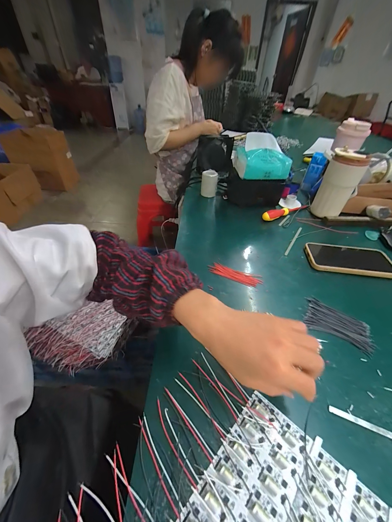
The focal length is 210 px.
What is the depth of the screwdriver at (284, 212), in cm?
56.7
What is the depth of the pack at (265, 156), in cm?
50.9
